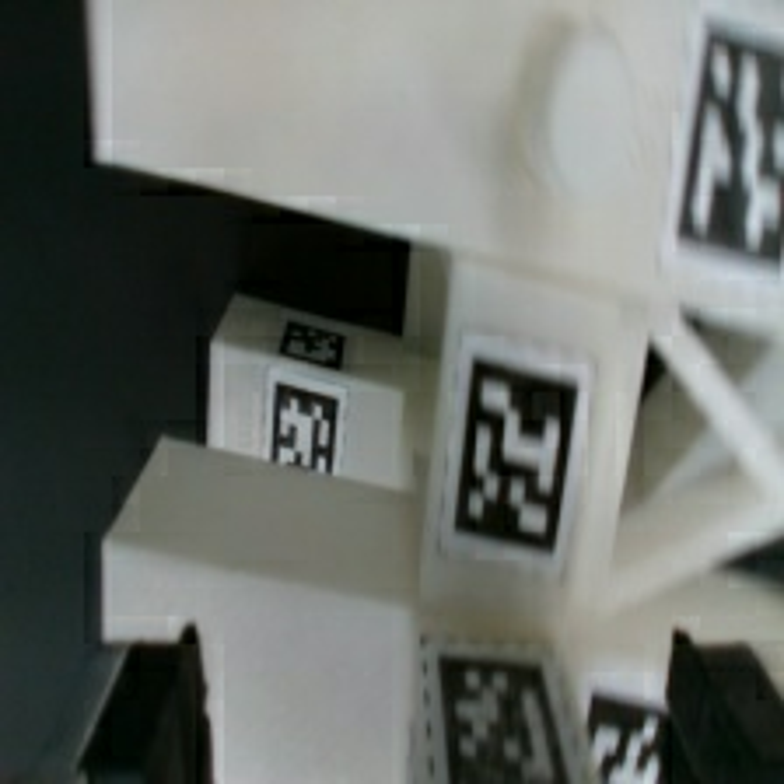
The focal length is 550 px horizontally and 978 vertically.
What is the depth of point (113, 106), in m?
0.09
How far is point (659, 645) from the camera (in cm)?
11.2
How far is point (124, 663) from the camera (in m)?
0.07
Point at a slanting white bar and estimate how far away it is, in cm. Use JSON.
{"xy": [666, 540], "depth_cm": 10.8}
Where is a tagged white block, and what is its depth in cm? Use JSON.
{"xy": [288, 386], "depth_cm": 16.9}
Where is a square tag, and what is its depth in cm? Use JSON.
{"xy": [306, 418], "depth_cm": 17.1}
